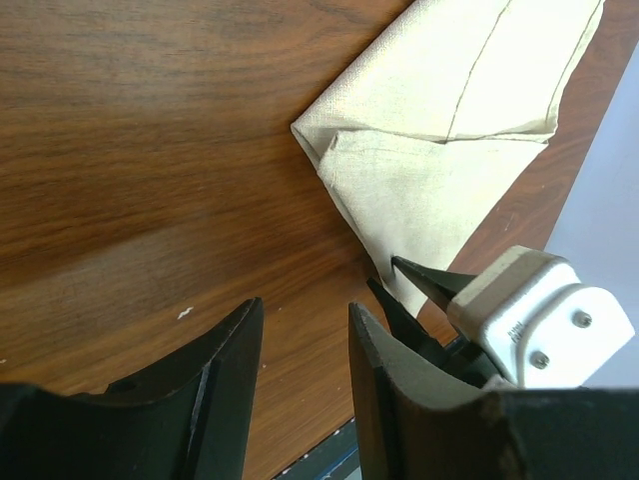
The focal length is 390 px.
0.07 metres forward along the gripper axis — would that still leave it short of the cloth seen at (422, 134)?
yes
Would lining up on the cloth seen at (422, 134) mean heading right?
yes
